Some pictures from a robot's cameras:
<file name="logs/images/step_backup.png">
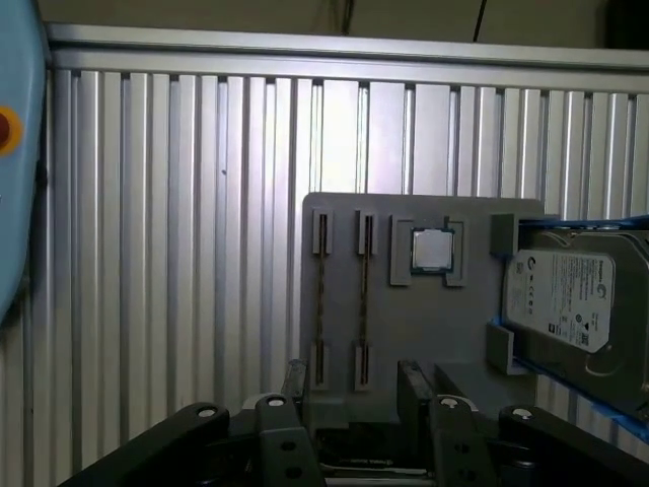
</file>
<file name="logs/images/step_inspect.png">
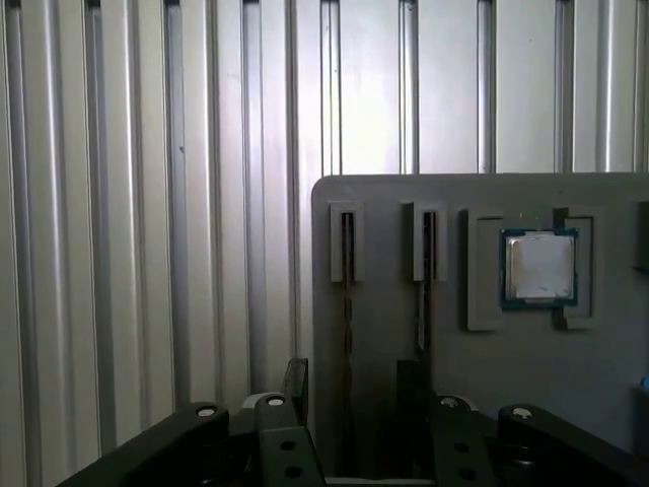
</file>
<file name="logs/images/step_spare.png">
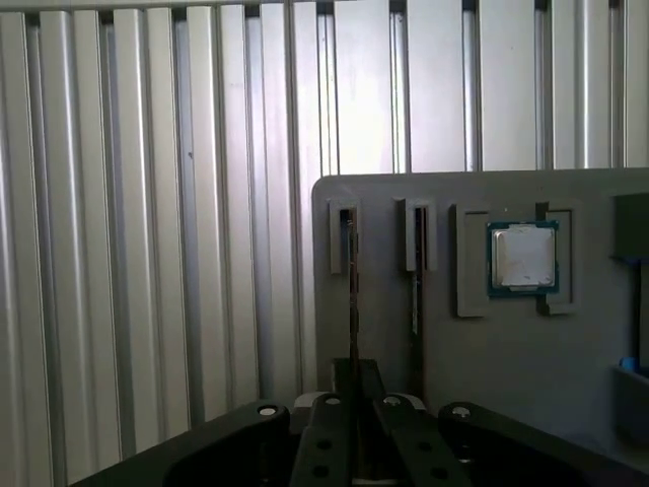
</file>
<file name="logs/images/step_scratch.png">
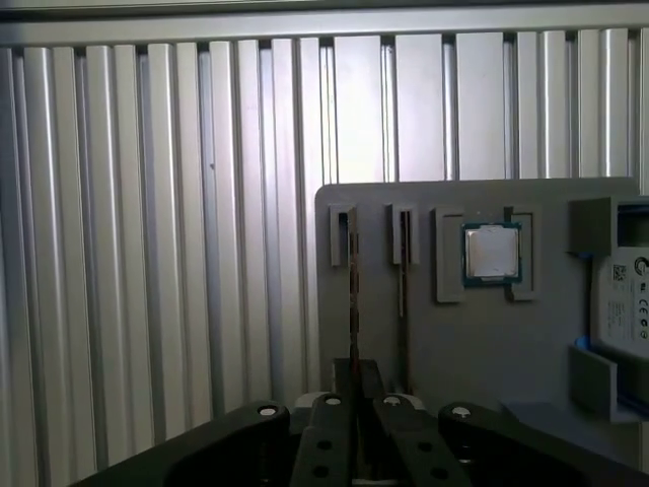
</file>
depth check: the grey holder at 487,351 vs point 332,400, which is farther grey holder at 487,351
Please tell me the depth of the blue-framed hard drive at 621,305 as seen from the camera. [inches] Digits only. 8.8
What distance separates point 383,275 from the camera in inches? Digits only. 9.9
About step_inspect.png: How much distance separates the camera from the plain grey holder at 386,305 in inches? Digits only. 7.8
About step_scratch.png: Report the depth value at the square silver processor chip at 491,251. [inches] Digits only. 9.5
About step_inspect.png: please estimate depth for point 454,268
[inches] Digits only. 7.6
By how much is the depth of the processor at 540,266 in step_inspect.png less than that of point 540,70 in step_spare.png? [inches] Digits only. 1.2
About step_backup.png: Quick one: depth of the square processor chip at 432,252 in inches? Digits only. 12.8
